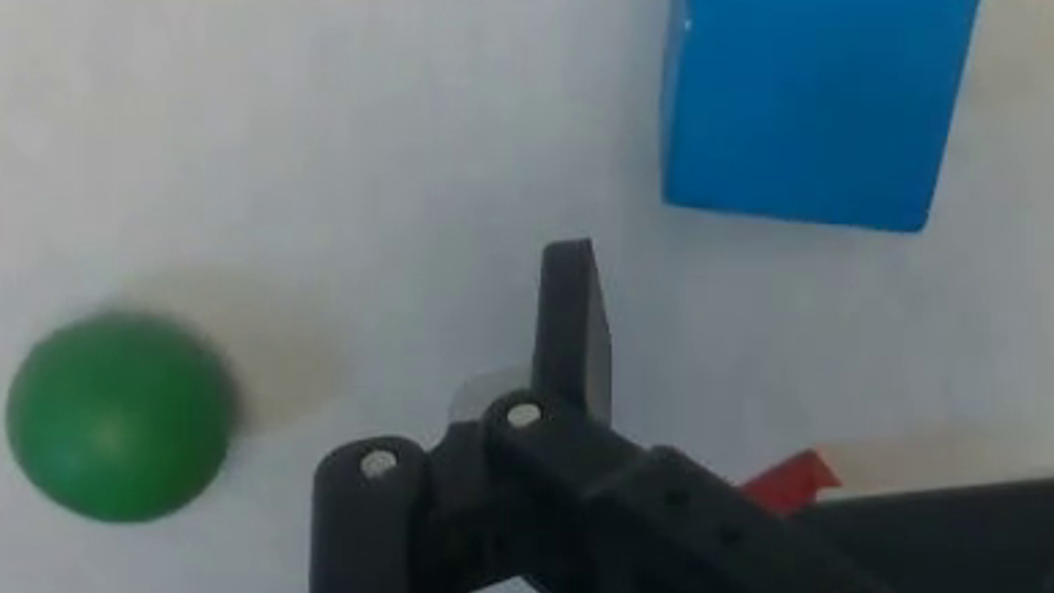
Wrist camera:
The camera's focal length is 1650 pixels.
farther of the blue cube @ column 815, row 34 and the green ball @ column 121, row 416: The green ball
the green ball @ column 121, row 416 grip opening: 46 mm
